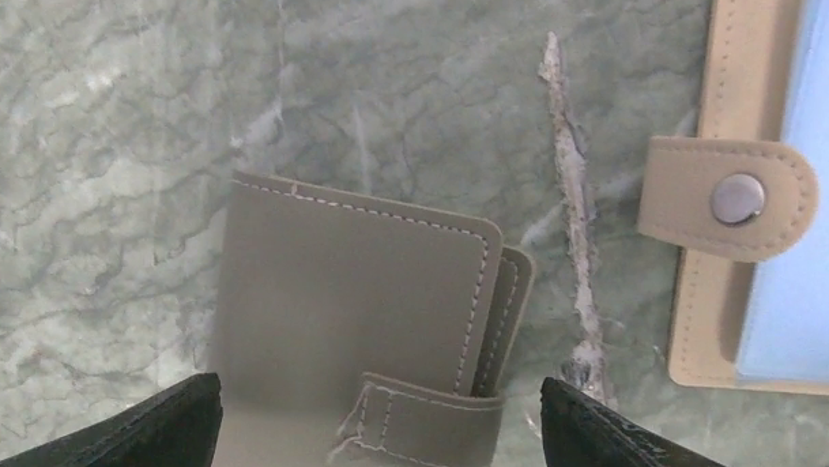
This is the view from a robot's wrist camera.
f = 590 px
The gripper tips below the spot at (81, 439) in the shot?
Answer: no
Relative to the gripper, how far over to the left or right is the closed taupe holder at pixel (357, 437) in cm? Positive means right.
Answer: -0.5
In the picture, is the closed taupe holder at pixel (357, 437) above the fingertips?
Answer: no
